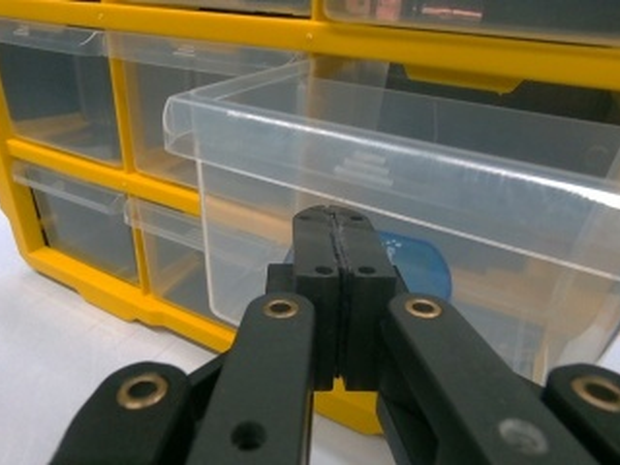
Given the spot at pixel [314, 132] and the spot at pixel [26, 146], return the one closer to the camera.
1) the spot at pixel [314, 132]
2) the spot at pixel [26, 146]
1
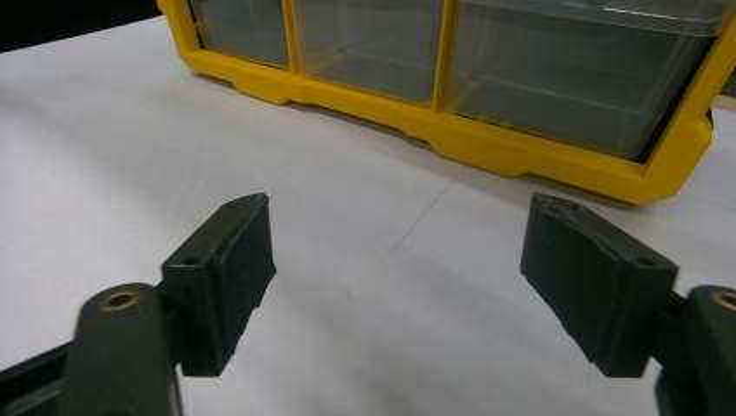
Given the spot at pixel [238, 49] and the spot at pixel [537, 123], return the one closer to the camera.
1) the spot at pixel [537, 123]
2) the spot at pixel [238, 49]
1
